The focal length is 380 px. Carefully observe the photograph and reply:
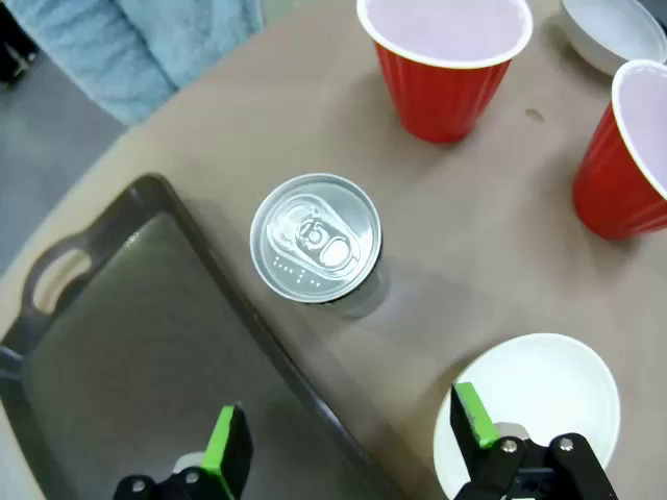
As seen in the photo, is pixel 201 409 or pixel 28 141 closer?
pixel 201 409

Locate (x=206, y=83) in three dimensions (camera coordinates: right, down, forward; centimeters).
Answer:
(-10.1, -14.9, 28.9)

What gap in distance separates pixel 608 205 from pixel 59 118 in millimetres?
1661

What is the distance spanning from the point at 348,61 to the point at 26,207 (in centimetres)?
139.7

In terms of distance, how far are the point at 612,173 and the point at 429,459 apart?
0.210 m

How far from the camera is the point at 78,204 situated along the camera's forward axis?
10.72 inches

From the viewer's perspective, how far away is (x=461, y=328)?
9.19 inches

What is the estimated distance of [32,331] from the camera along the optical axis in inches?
9.61

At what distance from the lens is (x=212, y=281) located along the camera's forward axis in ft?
0.803

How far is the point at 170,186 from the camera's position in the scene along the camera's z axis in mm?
244

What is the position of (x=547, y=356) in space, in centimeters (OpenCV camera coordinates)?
(13.4, 5.9, 19.5)

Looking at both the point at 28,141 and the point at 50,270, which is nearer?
the point at 50,270

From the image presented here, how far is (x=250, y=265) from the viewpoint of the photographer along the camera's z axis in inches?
9.83

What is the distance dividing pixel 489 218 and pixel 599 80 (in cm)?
21.1

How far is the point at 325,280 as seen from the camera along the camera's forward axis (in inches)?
6.05

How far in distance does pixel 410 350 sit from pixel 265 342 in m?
0.092

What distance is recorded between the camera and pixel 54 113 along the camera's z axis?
118.3 centimetres

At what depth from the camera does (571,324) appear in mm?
227

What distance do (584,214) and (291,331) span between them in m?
0.227

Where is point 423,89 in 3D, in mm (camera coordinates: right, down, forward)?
(54, -93, 190)

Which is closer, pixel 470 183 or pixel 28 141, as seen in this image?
pixel 470 183
